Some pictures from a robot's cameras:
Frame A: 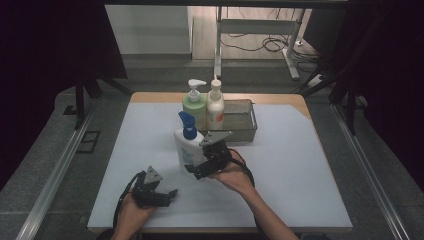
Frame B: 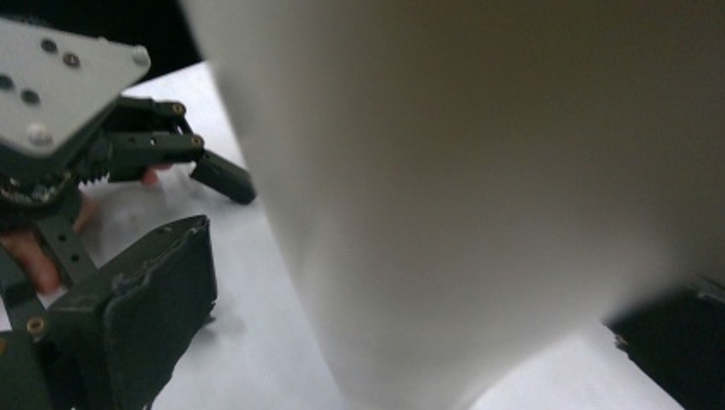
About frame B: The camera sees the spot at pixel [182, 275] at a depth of 7.1 cm.
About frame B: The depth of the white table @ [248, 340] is 19.1 cm.
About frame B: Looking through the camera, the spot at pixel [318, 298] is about 20.1 cm away.
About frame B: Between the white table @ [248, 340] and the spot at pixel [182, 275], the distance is 13.5 cm.
